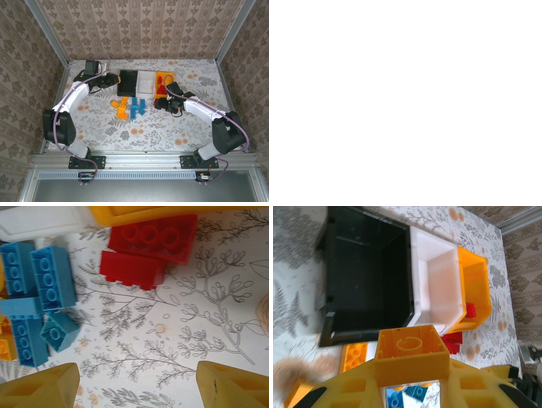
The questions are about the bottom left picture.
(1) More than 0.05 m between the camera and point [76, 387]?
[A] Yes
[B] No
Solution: [A] Yes
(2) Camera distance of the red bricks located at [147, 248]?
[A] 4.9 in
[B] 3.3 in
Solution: [A] 4.9 in
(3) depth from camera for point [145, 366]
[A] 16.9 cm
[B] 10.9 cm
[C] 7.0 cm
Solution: [A] 16.9 cm
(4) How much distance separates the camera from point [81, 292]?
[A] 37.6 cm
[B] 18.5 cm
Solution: [B] 18.5 cm
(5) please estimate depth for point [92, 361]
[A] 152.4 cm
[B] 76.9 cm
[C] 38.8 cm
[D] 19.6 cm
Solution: [D] 19.6 cm
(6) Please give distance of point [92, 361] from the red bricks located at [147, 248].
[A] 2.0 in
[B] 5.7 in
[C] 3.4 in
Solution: [B] 5.7 in
